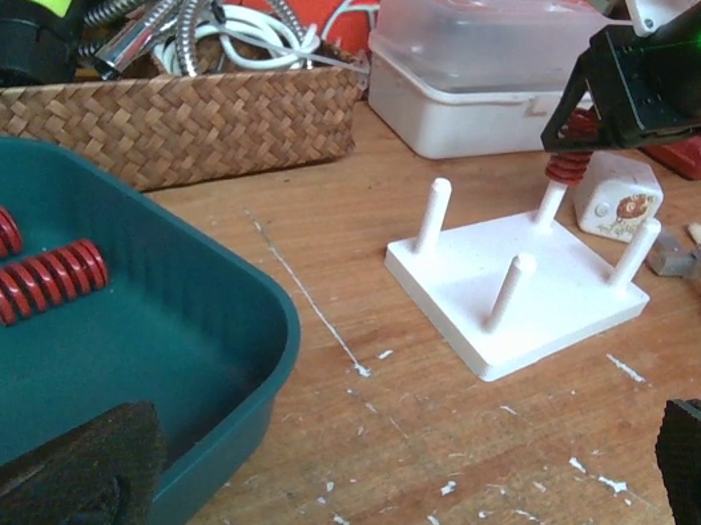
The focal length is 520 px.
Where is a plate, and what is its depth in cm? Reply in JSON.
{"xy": [555, 297], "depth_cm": 35.6}
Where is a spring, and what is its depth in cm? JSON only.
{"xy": [561, 169], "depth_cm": 38.6}
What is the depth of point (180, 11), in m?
0.371
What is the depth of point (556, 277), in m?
0.376
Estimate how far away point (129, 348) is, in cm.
27.0
